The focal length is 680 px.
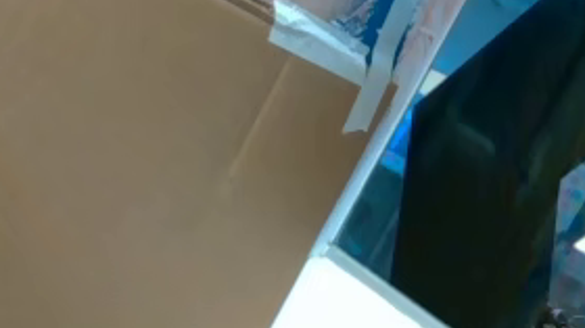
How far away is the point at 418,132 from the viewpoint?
2.918 ft

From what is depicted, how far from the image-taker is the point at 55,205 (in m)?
0.58

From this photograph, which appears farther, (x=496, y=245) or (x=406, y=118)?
(x=406, y=118)

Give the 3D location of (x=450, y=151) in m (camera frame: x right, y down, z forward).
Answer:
(0.193, -0.018, 0.862)

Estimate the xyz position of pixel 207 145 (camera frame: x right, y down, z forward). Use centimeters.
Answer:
(-8.6, -2.0, 68.2)

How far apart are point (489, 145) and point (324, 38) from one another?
248 mm

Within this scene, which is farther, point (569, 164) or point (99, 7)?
point (569, 164)

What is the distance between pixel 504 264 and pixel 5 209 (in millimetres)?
546

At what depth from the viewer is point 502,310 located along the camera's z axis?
2.625 feet

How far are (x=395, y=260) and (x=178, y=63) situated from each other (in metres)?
0.41

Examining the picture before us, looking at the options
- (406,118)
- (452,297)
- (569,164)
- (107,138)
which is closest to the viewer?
(107,138)

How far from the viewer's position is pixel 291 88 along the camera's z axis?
73.6cm

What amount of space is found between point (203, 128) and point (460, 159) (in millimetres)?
345

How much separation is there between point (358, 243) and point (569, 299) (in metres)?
0.26

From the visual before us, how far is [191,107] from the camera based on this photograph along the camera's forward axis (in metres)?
0.64

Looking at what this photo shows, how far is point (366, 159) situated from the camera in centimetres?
90.5

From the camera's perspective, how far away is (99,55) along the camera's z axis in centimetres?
54.2

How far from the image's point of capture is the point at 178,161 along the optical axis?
0.66 meters

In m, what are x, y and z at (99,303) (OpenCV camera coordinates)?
(-0.193, 0.138, 0.676)

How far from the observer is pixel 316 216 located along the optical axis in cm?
88.3

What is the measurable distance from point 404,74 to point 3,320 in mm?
550

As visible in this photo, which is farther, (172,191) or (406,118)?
(406,118)

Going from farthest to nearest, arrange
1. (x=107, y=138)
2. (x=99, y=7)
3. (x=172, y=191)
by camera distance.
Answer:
1. (x=172, y=191)
2. (x=107, y=138)
3. (x=99, y=7)
